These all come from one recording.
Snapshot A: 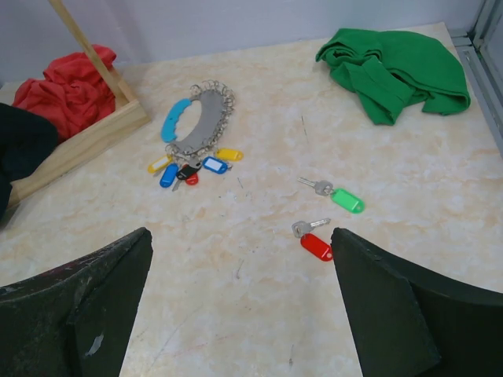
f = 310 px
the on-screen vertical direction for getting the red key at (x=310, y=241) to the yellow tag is up
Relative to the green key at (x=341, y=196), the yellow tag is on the left in the image.
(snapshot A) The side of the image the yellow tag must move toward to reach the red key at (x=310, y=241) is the right.
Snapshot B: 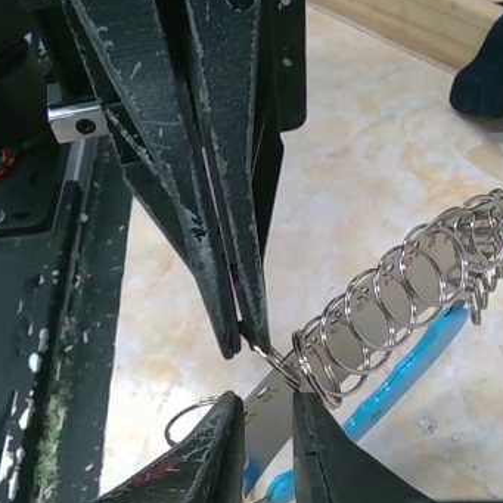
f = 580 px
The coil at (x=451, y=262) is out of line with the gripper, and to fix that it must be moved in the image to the left.
